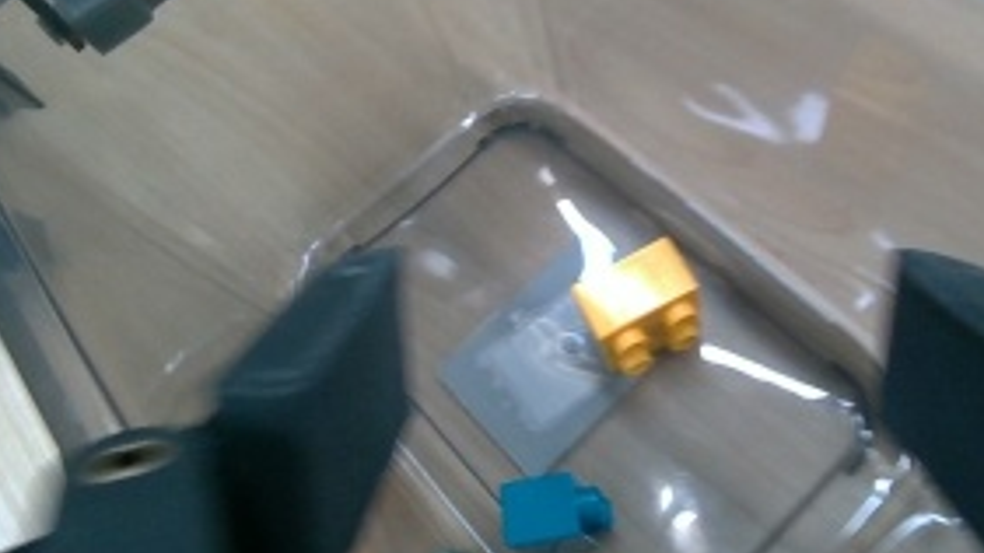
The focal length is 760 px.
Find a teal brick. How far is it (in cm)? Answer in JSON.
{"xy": [555, 516], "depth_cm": 18.9}
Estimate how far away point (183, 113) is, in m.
0.220
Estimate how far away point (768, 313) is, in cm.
24.0
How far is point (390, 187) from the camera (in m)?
0.288
